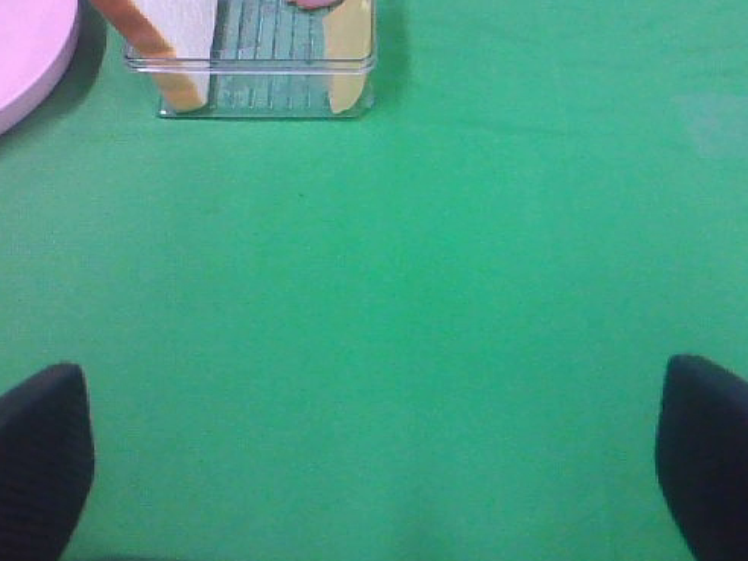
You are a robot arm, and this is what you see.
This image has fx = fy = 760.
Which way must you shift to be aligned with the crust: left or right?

Left

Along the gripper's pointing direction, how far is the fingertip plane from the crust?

29.2 centimetres

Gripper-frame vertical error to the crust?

1.5 centimetres up

